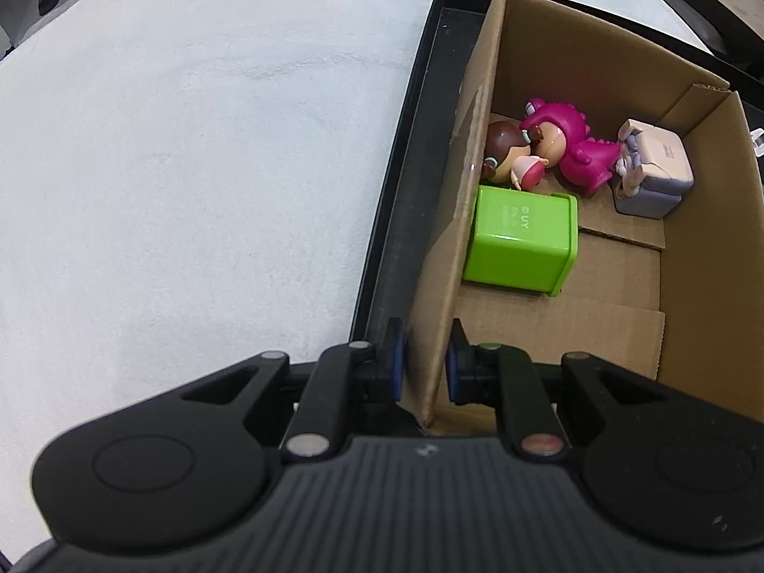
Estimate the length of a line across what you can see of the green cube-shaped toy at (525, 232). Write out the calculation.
True size ≈ 4.7 cm
Edges: (516, 287), (532, 193)
Size in pixels = √((532 - 516)² + (287 - 193)²) = 95 px
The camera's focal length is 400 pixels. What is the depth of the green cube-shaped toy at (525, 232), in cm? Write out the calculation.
Distance = focal length · true size / size in pixels = 400 · 4.7 / 95 = 19.8 cm
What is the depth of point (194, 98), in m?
0.265
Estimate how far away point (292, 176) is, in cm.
24.4
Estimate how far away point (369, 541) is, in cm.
4.0
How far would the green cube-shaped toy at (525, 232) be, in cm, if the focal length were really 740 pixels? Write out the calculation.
Distance = focal length · true size / size in pixels = 740 · 4.7 / 95 = 36.6 cm
